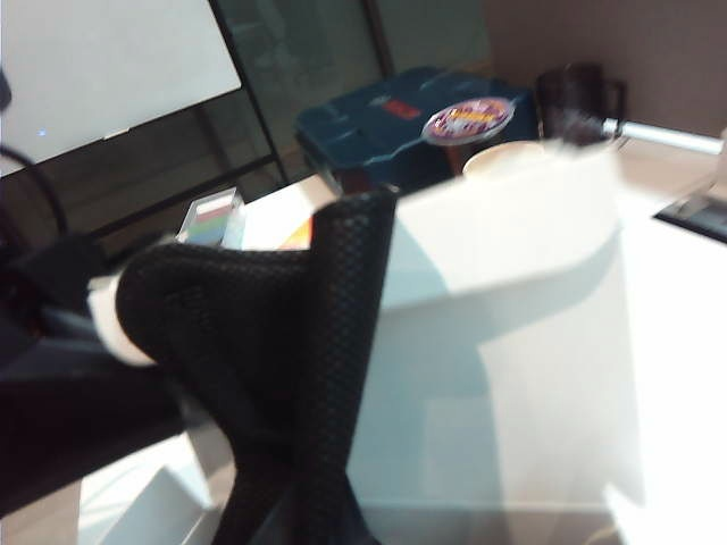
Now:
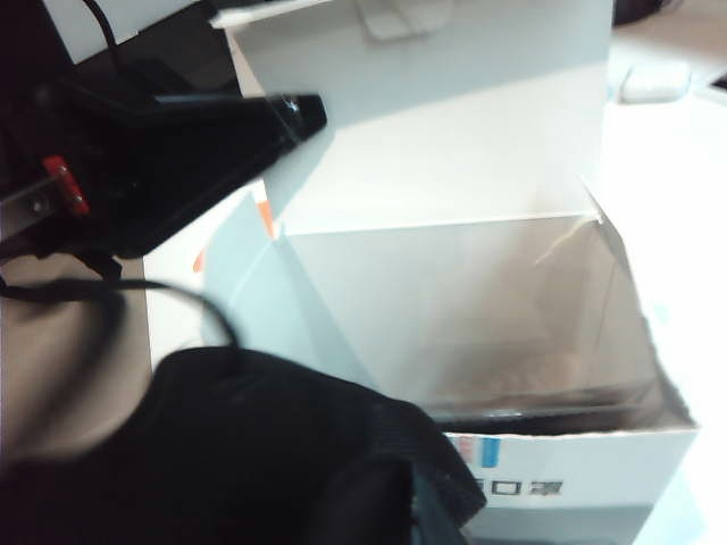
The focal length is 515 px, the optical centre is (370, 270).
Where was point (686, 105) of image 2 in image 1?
[628, 233]
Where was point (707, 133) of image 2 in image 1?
[647, 260]
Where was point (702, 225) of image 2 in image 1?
[644, 349]
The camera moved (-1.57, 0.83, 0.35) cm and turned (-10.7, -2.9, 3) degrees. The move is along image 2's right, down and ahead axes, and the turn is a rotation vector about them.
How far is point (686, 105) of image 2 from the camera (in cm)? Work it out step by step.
In image 1: (628, 233)
Lens distortion: small
Without the rotation = (628, 233) rotated by (10.7, 2.9, -3) degrees = (666, 116)
Shift in x = 666 − 686 = -20 px
Pixels from centre = 666 − 370 = 296 px
Depth = (focal length × move right − pixels from centre × move ahead) / shift = (515 × (-1.57) − 296 × 0.35) / (-20) = (-808.55 − 103.6) / (-20) = -912.15 / (-20) = 45.6 cm
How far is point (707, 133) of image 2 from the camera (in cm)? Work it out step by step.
In image 1: (647, 260)
Lens distortion: small
Without the rotation = (647, 260) rotated by (10.7, 2.9, -3) degrees = (685, 144)
Shift in x = 685 − 707 = -22 px
Pixels from centre = 685 − 370 = 315 px
Depth = (focal length × move right − pixels from centre × move ahead) / shift = (515 × (-1.57) − 315 × 0.35) / (-22) = (-808.55 − 110.25) / (-22) = -918.8 / (-22) = 41.8 cm
